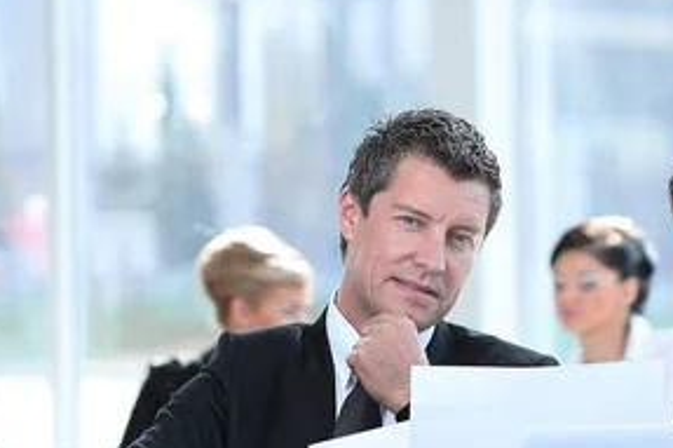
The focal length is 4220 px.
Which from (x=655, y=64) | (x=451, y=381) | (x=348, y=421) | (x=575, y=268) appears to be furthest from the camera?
(x=655, y=64)

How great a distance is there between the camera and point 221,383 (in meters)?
5.40

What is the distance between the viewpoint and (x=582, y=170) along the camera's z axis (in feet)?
45.3

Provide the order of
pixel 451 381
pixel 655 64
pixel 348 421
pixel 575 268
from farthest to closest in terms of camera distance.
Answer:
pixel 655 64 → pixel 575 268 → pixel 348 421 → pixel 451 381

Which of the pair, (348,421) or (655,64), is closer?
(348,421)

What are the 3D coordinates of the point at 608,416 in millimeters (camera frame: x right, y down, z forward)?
(276, 195, 4282)

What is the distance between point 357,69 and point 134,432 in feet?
18.6

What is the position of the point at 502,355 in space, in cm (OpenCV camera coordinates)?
(22, 17, 545)

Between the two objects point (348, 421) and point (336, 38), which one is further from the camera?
point (336, 38)

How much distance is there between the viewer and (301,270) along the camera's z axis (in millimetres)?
10126

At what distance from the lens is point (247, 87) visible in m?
14.1

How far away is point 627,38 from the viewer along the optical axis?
45.0ft

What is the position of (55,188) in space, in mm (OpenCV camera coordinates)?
(-938, -117, 14095)

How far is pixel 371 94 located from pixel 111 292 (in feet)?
3.74

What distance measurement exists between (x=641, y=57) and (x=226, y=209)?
59.8 inches

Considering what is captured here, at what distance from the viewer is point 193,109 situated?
14180 millimetres

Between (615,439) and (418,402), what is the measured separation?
27 cm

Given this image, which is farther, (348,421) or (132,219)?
(132,219)

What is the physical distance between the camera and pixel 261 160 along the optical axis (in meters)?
14.1

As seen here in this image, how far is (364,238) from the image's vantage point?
5.35 m

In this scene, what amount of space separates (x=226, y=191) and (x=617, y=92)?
4.54ft

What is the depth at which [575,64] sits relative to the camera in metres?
13.8

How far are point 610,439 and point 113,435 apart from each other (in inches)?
414
